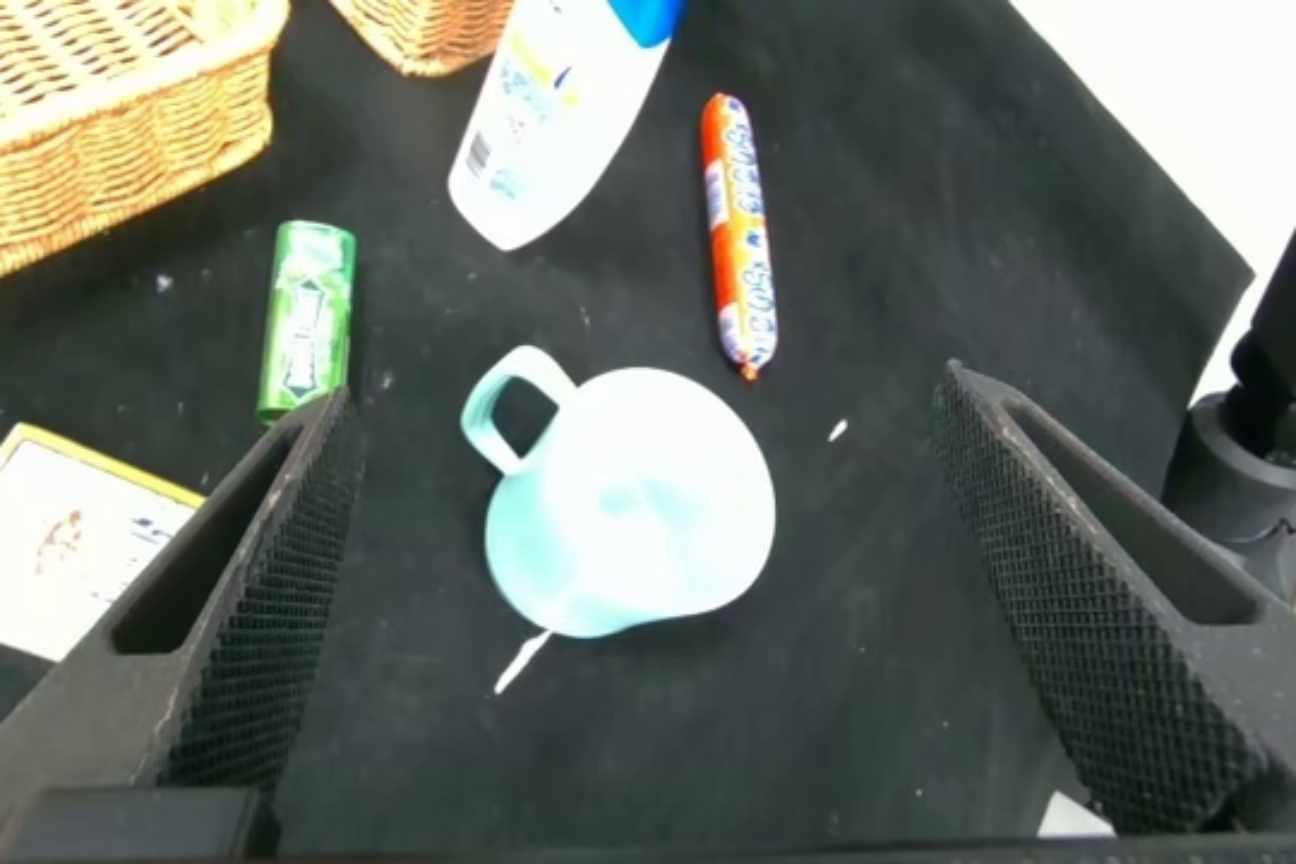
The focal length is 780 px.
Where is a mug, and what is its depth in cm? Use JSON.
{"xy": [632, 502], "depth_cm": 23.3}
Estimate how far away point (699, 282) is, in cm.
40.0
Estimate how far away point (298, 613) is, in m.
0.09
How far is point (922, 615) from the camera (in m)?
0.38
